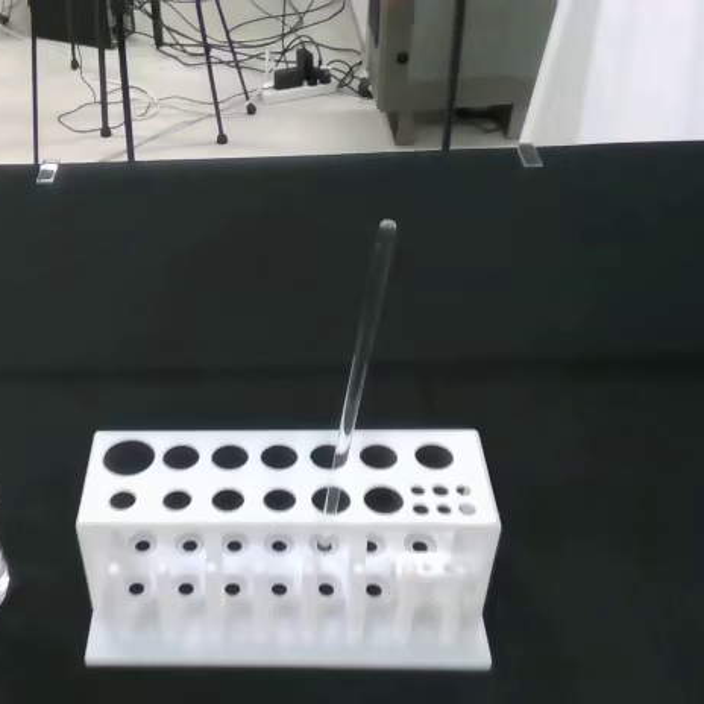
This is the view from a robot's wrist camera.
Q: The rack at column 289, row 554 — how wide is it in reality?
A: 134 mm
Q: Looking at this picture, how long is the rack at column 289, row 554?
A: 226 mm
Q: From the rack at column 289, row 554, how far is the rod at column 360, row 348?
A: 126 mm
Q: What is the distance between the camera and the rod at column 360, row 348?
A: 472 mm
